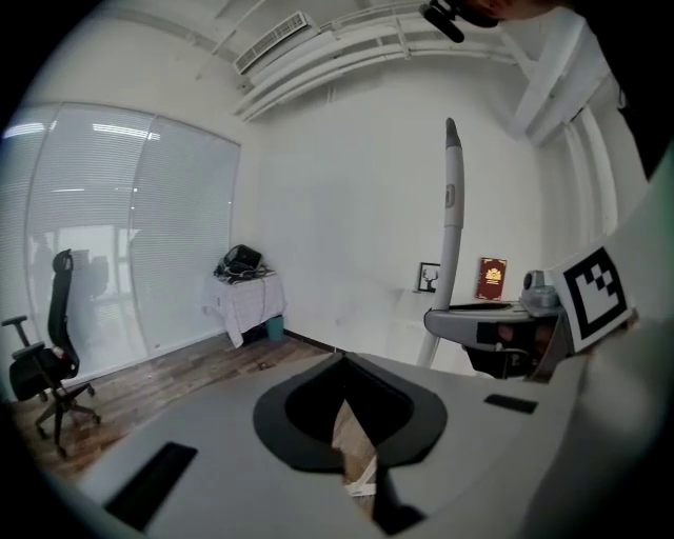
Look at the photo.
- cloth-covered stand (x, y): (248, 301)
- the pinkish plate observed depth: Not in view
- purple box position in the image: Not in frame
